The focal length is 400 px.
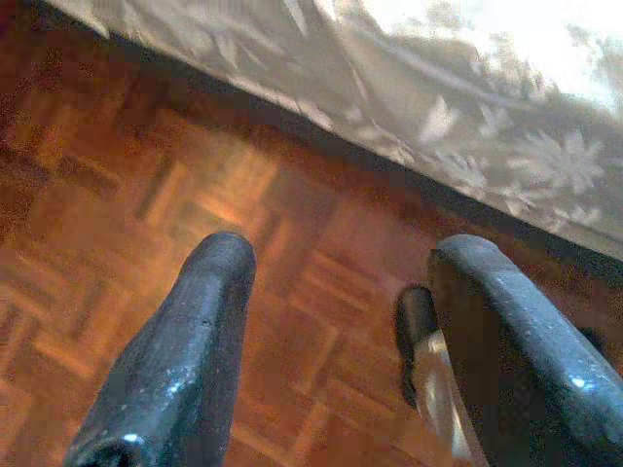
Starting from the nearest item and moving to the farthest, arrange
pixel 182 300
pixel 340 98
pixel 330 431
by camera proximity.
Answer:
pixel 182 300 → pixel 340 98 → pixel 330 431

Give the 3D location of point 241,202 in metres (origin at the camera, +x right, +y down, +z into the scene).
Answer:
(-0.119, -0.056, 0.684)

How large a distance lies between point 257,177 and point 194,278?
2.052 ft

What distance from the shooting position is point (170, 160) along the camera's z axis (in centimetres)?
69.5

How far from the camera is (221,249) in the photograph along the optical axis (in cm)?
8.9

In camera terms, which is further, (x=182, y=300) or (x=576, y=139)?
(x=576, y=139)

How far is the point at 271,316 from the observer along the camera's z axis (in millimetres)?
672

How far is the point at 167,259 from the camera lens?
68.1 cm

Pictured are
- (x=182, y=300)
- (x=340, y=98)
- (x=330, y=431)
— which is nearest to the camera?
(x=182, y=300)

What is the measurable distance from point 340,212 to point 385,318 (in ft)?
0.650

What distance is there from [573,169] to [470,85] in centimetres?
13.8

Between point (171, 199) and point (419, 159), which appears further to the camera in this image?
point (171, 199)

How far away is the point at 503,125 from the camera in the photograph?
34.9 cm

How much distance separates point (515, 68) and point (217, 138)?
0.514 meters

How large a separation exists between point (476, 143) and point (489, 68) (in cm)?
9.3

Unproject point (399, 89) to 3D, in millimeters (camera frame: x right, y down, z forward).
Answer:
(82, -133, 355)

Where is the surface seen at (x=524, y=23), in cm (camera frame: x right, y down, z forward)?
(15.5, -15.3, 27.8)

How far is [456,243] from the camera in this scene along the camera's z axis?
9.4 cm

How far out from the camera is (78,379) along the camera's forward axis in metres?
0.670

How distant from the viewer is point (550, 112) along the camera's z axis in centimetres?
31.5

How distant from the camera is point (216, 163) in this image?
691mm

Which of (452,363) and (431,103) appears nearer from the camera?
(452,363)

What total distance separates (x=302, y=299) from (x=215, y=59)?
1.288ft
